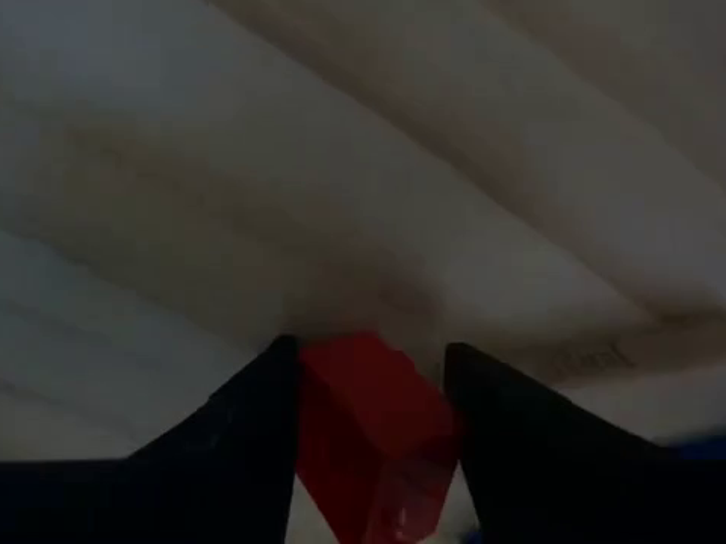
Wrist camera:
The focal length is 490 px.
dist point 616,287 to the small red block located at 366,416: 2.8 inches
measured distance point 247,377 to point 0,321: 2.4 inches
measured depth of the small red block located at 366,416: 3.4 inches
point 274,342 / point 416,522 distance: 1.7 inches
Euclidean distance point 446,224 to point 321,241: 1.1 inches
